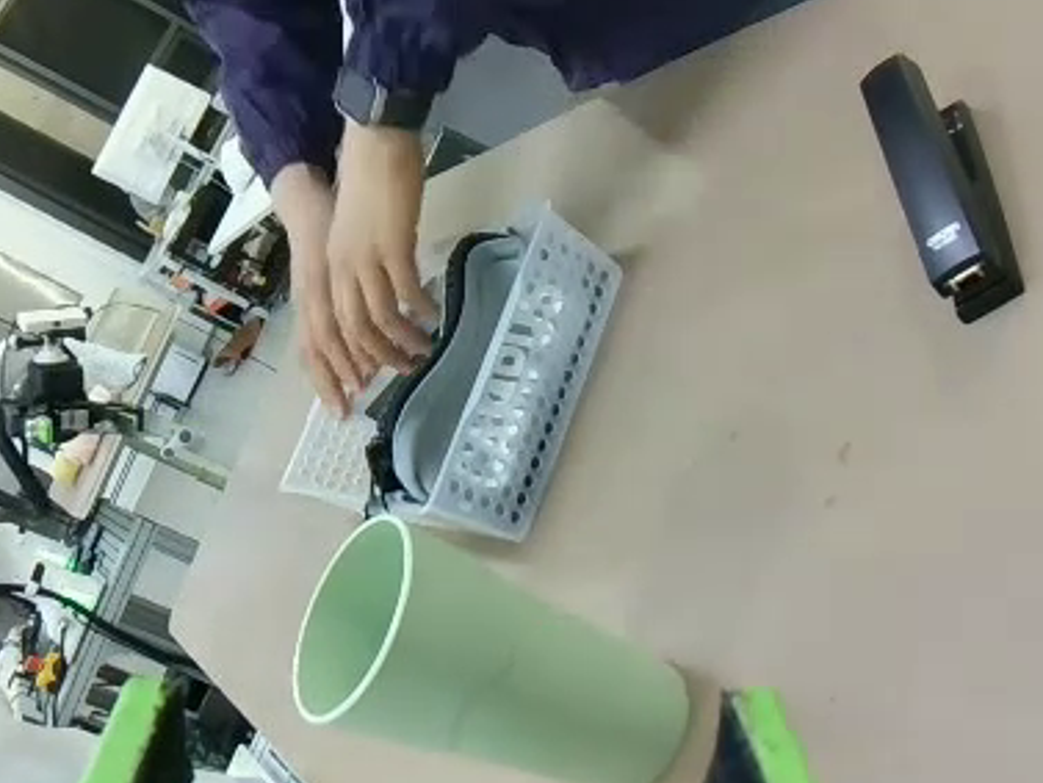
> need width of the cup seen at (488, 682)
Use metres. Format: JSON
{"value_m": 0.072}
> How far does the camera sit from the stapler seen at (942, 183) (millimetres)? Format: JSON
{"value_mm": 354}
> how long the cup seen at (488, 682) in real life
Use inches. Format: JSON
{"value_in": 6.8}
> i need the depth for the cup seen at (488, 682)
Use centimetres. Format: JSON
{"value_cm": 36.7}
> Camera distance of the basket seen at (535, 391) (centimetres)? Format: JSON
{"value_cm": 61.0}
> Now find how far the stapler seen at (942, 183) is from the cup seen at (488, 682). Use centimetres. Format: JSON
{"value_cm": 26.8}
